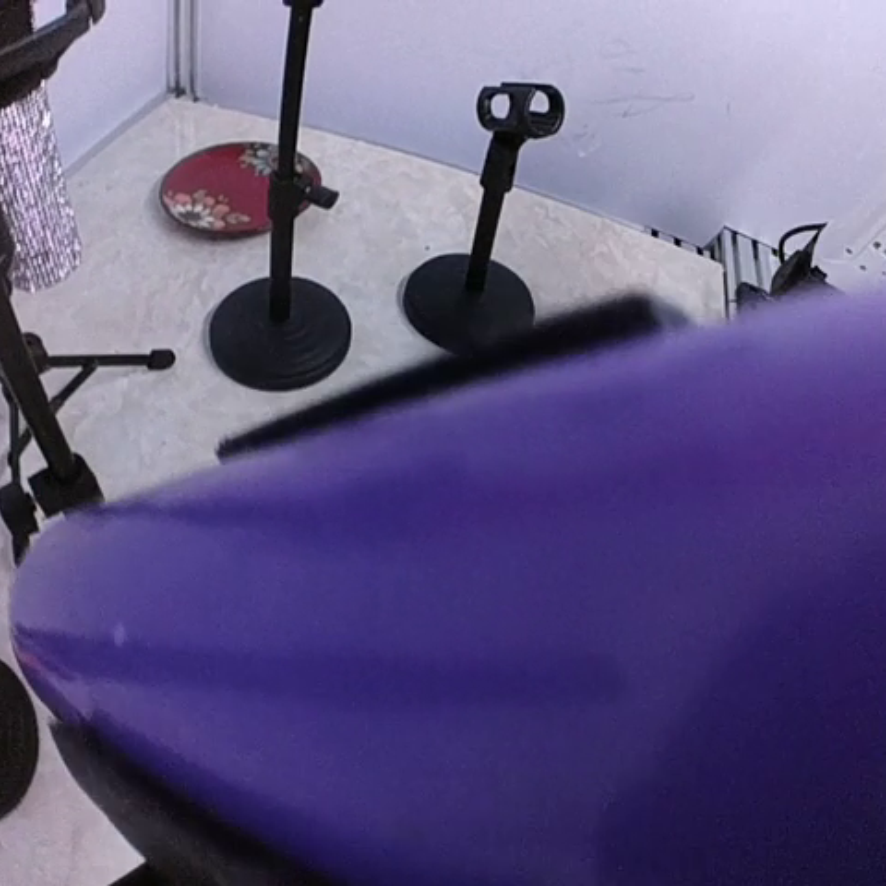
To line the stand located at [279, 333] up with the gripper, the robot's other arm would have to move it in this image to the right.
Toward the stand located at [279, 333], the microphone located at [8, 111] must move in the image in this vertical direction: down.
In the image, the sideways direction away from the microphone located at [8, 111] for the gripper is right.
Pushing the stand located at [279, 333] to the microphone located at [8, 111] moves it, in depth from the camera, closer
